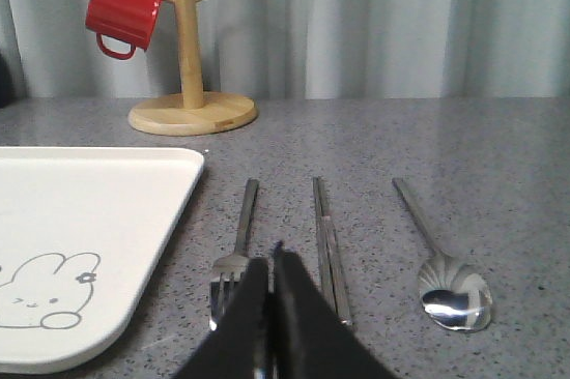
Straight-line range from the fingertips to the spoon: 0.188 m.
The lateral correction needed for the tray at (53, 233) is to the left.
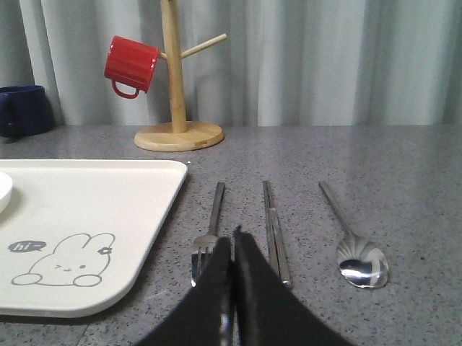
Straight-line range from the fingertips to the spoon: 0.189 m.
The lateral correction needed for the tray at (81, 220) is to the left.
